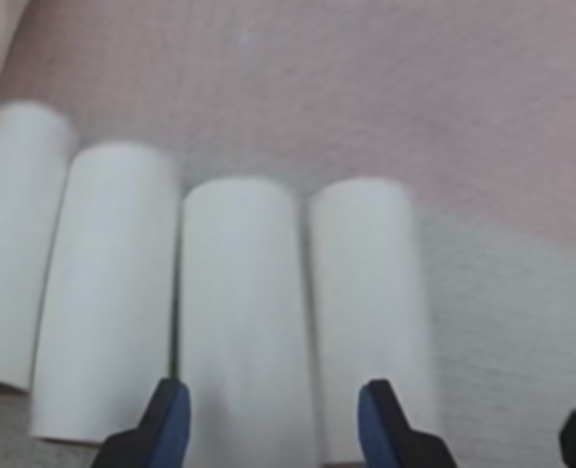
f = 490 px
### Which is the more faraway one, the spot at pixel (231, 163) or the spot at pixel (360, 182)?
The spot at pixel (231, 163).

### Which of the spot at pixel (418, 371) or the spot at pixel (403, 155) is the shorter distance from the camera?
The spot at pixel (418, 371).

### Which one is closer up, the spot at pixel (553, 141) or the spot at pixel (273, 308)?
The spot at pixel (273, 308).

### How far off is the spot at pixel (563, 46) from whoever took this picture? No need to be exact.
21 centimeters.

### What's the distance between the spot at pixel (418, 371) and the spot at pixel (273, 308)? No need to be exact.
5 centimeters.

